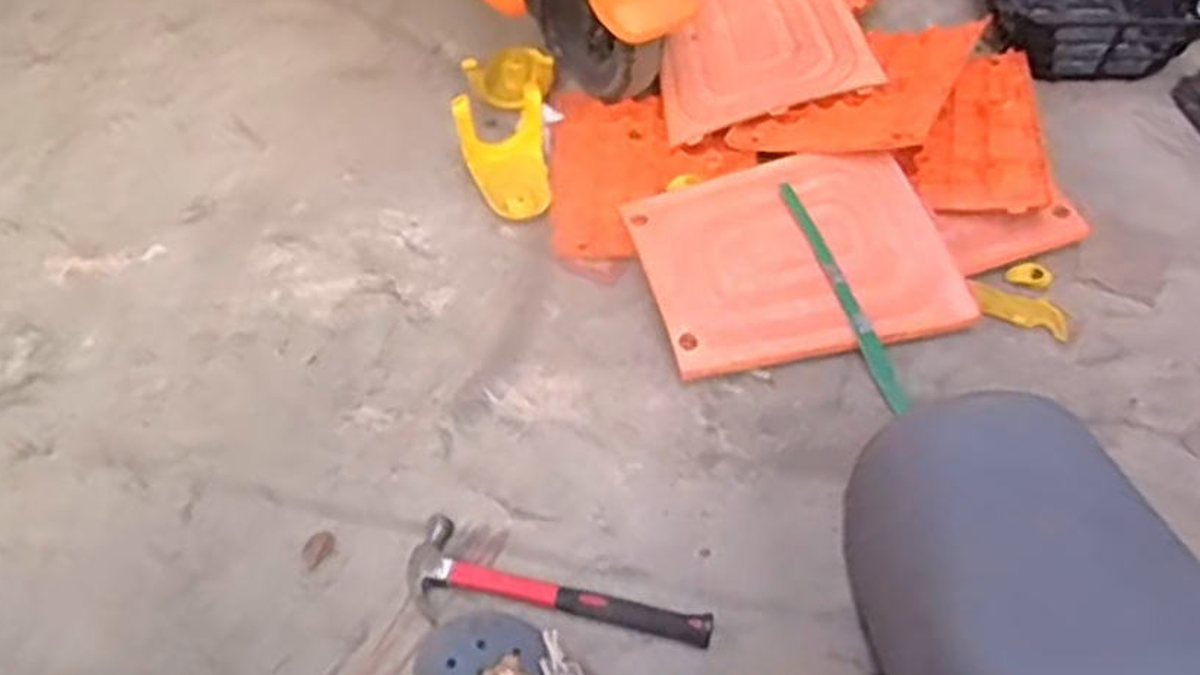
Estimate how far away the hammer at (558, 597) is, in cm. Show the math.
Edges: (419, 544), (705, 649)
True span parallel to the image plane ≈ 27.0 cm
Apparent span = √((705 − 419)² + (649 − 544)²) = 305 px
Focal length ≈ 1050 px
Distance = focal length × true span / apparent span = 1050 × 27.0 / 305 = 93.0 cm
